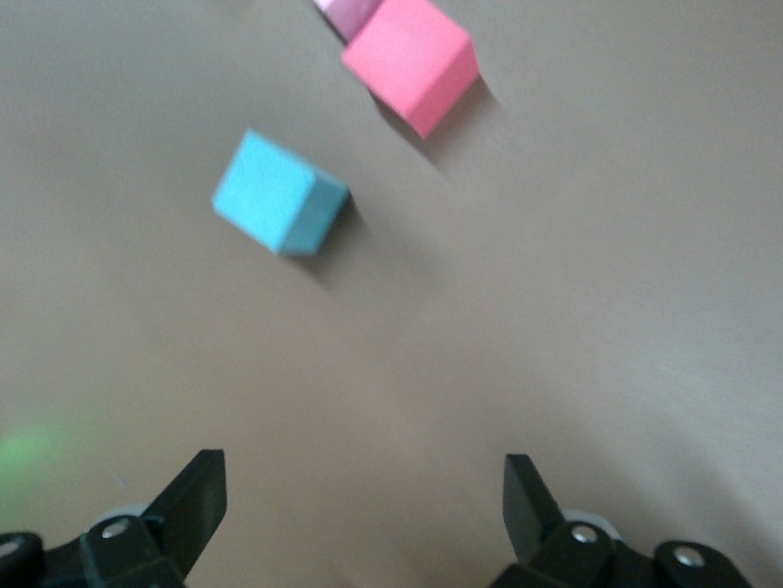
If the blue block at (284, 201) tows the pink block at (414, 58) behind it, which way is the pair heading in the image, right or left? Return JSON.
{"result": "left"}
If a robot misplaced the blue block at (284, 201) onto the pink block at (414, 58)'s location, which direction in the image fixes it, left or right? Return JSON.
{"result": "left"}
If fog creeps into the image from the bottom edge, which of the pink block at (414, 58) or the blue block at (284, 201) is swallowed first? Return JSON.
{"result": "the blue block"}
